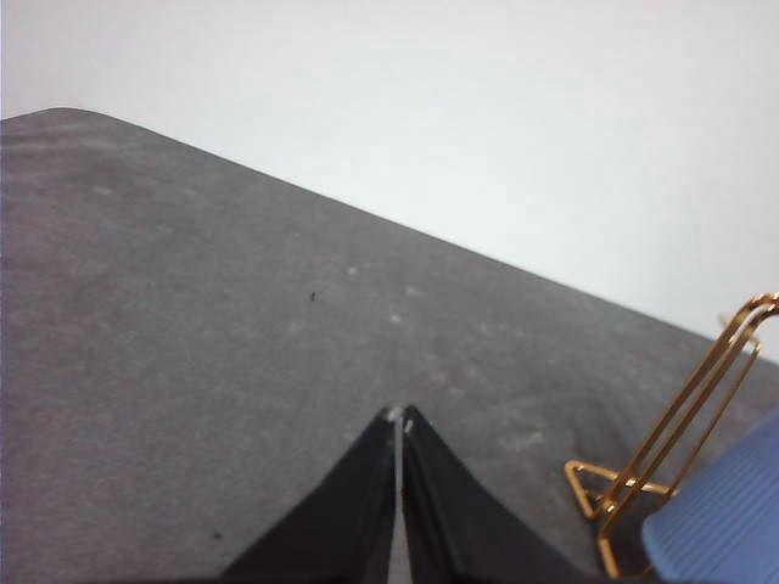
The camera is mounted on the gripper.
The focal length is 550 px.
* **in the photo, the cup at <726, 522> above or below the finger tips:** below
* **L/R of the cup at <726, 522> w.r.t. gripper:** right
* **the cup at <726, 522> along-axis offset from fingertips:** 10 cm
